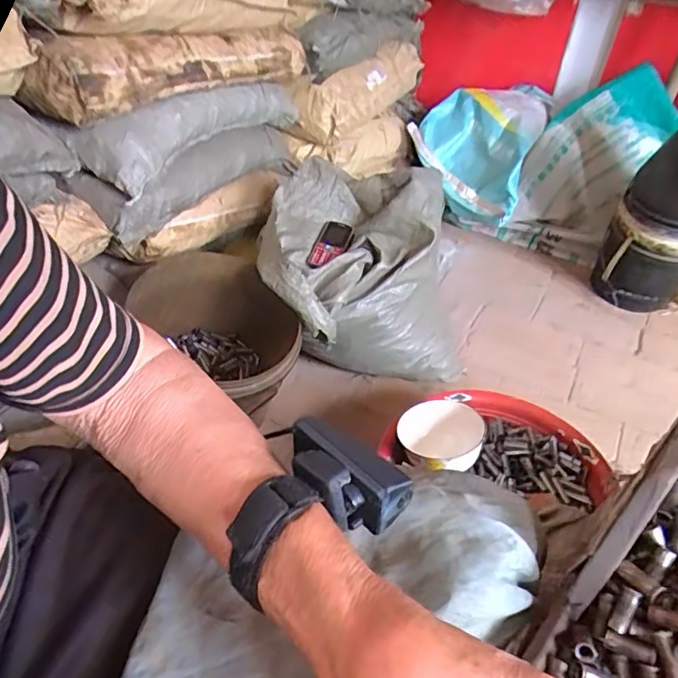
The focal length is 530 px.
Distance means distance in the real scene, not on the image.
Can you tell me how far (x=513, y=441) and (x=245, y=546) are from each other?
71.0cm

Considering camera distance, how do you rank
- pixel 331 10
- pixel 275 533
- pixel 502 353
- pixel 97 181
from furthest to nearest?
pixel 502 353
pixel 331 10
pixel 97 181
pixel 275 533

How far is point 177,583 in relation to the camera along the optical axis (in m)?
0.33

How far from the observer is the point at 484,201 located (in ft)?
4.60

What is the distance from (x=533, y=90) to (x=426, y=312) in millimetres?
782

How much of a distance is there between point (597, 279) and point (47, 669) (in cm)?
137.4

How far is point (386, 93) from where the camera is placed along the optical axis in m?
1.25

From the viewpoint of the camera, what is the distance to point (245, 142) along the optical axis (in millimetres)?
1022

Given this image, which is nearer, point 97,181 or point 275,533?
point 275,533

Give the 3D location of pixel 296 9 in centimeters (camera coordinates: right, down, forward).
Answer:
(-8.0, -62.0, 100.4)

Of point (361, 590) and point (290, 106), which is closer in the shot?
point (361, 590)

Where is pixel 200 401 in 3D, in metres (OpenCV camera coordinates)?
(-0.082, 0.037, 0.317)

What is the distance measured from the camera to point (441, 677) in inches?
7.37

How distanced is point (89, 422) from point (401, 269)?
0.66 metres

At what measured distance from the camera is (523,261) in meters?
1.44

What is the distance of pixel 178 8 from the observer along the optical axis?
2.577ft

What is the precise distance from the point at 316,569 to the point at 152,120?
0.80m

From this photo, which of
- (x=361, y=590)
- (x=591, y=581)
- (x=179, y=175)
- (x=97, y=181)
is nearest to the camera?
(x=361, y=590)

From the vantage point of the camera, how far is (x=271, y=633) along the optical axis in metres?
0.32

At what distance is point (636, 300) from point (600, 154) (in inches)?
17.18

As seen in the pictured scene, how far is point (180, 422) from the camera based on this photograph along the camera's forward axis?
0.991 feet

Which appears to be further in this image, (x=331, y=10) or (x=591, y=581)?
(x=331, y=10)

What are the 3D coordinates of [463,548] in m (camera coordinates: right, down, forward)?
(0.077, 0.130, 0.331)
